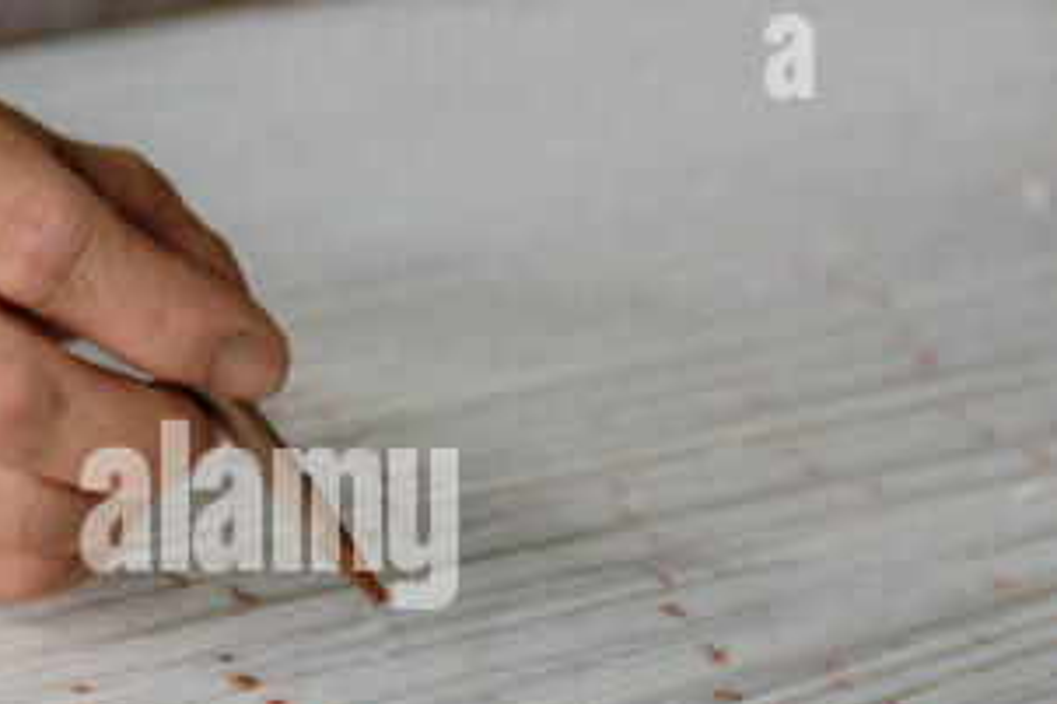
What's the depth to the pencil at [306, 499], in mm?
Somewhere near 542 millimetres.
